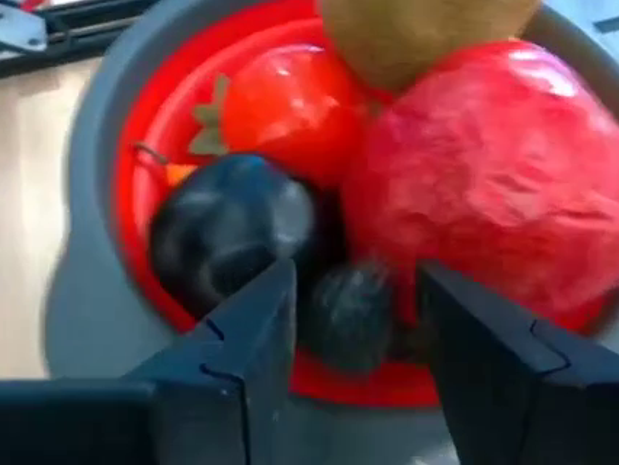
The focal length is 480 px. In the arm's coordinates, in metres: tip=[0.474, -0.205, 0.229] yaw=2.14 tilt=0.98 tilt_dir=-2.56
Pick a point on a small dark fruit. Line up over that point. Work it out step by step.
Small dark fruit: pixel (350, 314)
Going straight down, the gripper lands at: (364, 292)
Error right in the image ≈ -0.004 m
Error up in the image ≈ -0.005 m
Image right, in the arm's axes = (cos(yaw), sin(yaw)) = (cos(2.14), sin(2.14)) = (-0.539, 0.842)
Image up, in the arm's axes = (-sin(yaw), cos(yaw)) = (-0.842, -0.539)
Move = error right × image right + error up × image up = -0.004 × (-0.539, 0.842) + (-0.005) × (-0.842, -0.539) = (0.006, -0.001) m
New position = tip + move = (0.474, -0.205) + (0.006, -0.001) = (0.480, -0.206) m
Length of the move = √(0.006² + (-0.001)²) = 0.006 m
Lined up already (within 0.02 m)? 0.006 < 0.02, so yes
